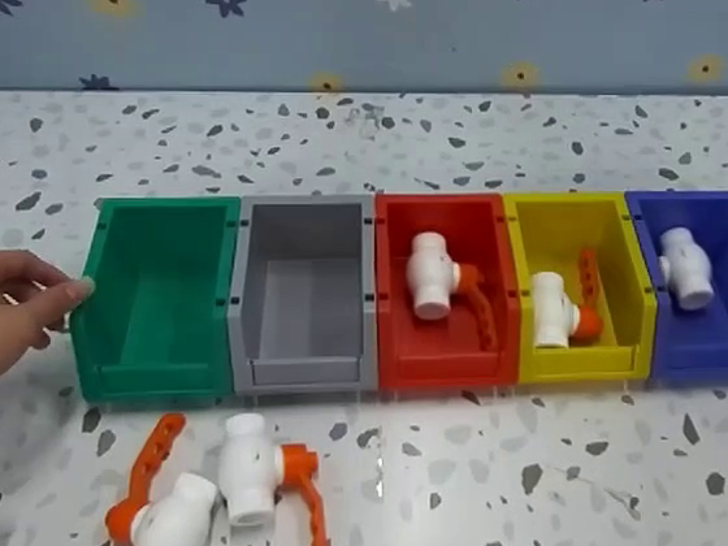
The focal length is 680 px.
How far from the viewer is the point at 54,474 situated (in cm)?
51.5

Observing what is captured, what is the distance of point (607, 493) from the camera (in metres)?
0.479

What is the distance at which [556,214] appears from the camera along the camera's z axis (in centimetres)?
60.6

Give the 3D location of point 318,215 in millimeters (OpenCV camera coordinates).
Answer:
(-38, -51, 616)

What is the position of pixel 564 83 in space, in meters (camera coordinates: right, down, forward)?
(0.227, -0.214, 0.760)

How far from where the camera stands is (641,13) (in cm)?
69.9

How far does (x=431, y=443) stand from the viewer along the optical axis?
510 mm

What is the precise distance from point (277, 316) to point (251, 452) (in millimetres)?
141

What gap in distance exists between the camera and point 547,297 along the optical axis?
539 millimetres

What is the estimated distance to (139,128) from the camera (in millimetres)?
741

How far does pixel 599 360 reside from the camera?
512mm

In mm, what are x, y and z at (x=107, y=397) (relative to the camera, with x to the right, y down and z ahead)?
(-185, 92, 527)

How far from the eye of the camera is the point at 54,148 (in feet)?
2.375
